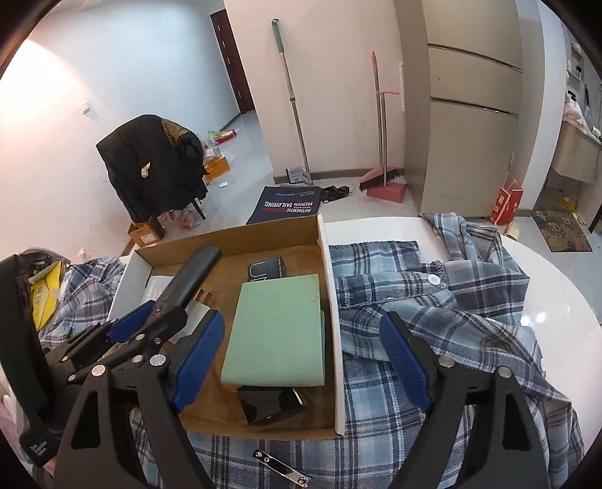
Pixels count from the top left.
Assess if point x=267, y=397 is at a larger distance from the camera than point x=446, y=171. (Y/N)
N
i need the depth for point x=345, y=129
1.29 m
Roughly how much farther back than point x=483, y=292 is point x=231, y=114?
3.18 m
What's the as-the-crow-flies distance from point x=231, y=114 to point x=345, y=129?
2.95 m
Estimate the camera's range to point x=218, y=62.
2.68 m
